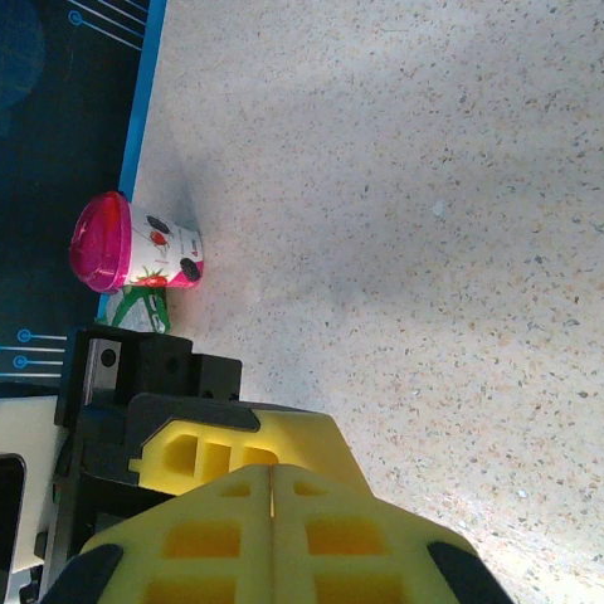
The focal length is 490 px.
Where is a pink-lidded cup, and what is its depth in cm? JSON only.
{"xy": [122, 246], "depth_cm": 43.7}
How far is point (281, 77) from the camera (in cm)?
45.2
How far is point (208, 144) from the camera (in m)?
0.532
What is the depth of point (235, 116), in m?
0.499
